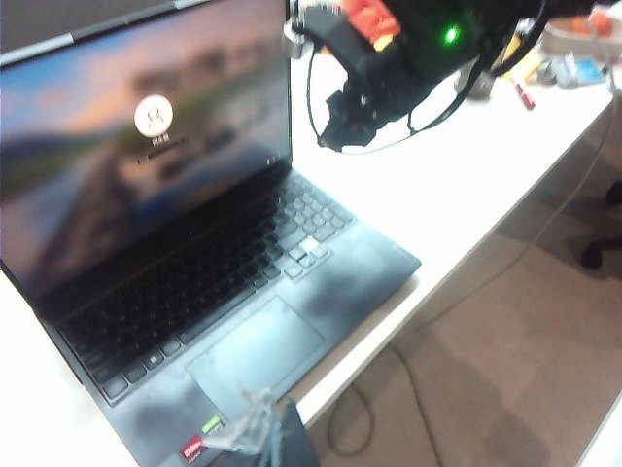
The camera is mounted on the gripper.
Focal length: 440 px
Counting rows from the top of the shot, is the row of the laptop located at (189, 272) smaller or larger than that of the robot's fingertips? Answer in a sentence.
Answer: The row number is smaller for the laptop located at (189, 272).
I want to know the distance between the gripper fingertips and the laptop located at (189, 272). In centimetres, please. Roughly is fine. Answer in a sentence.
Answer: I estimate 43 centimetres.
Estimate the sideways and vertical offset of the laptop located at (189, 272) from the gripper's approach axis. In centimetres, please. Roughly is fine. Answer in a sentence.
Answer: It's 14 centimetres to the left and 20 centimetres down in the gripper's frame.
